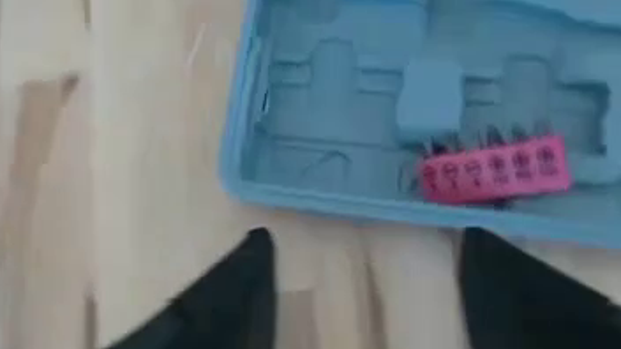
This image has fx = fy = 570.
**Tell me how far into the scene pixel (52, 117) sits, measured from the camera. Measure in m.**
About 0.247 m.

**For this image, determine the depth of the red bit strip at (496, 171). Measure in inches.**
Somewhere near 7.7 in.

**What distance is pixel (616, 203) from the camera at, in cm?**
The depth is 19.2 cm.

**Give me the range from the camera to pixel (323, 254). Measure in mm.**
Roughly 216 mm.

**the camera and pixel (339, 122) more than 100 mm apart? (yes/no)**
Yes

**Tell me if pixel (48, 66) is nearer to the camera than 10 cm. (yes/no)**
No

